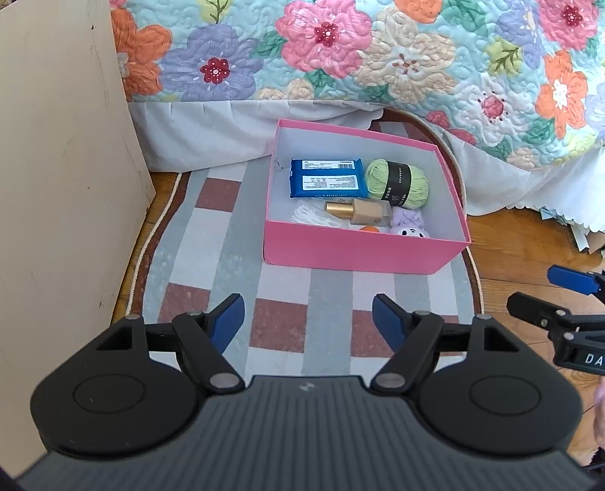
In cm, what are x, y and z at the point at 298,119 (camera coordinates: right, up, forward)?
(-1.4, 20.8, 48.5)

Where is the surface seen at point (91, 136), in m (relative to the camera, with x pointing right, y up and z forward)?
(-0.240, 0.108, 0.235)

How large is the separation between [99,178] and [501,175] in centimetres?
64.4

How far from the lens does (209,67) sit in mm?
362

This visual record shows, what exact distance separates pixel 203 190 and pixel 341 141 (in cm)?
25.1

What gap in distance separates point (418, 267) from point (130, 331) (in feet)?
1.337

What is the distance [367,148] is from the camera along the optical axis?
0.470m

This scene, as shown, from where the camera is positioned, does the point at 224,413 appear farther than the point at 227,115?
No

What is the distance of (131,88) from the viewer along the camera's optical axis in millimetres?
328

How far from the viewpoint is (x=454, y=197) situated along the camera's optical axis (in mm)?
397

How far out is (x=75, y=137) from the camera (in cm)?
20.7

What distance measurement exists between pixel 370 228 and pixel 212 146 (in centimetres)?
29.9

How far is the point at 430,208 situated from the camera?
467mm

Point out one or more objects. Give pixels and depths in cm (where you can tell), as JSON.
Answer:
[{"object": "small orange ball", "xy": [368, 228]}, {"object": "white packet", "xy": [308, 217]}, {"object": "flowered quilt", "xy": [340, 49], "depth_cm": 37.4}, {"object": "beige panel", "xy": [56, 170]}, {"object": "gold-capped beige bottle", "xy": [360, 211], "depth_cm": 44.7}, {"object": "purple plush toy", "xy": [410, 224], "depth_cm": 44.1}]

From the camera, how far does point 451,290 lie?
0.429 meters

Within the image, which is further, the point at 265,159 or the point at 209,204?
the point at 265,159

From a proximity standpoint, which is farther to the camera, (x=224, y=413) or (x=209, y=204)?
(x=209, y=204)

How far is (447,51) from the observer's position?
30.6 centimetres
